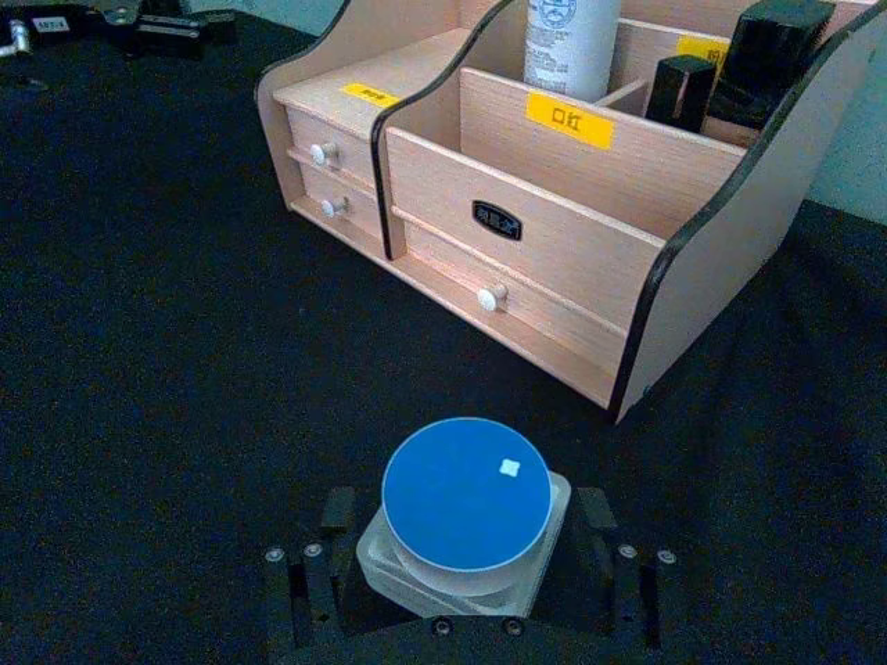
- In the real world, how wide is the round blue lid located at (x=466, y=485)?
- 5.1 cm
